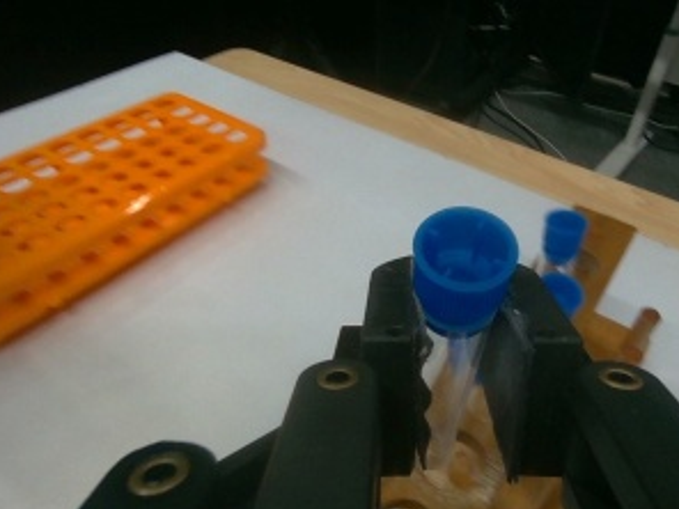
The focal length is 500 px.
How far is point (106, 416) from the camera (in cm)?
26.7
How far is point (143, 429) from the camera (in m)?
0.262
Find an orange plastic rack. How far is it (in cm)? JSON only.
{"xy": [37, 223], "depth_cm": 30.6}
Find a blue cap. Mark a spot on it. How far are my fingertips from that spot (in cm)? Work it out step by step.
Where the fingertips would meet: at (439, 313), depth ≈ 11.2 cm
Blue cap: at (565, 230), depth ≈ 19.2 cm
Ahead = object depth - fingertip depth = 19.2 - 11.2 = 8.0 cm
Right of the fingertips ≈ 5.5 cm
Down from the fingertips ≈ -2.6 cm
Straight-line distance = √(ahead² + right² + down²) = √(8.0² + 5.5² + (-2.6)²) = 10.1 cm
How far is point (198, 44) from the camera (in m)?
1.334
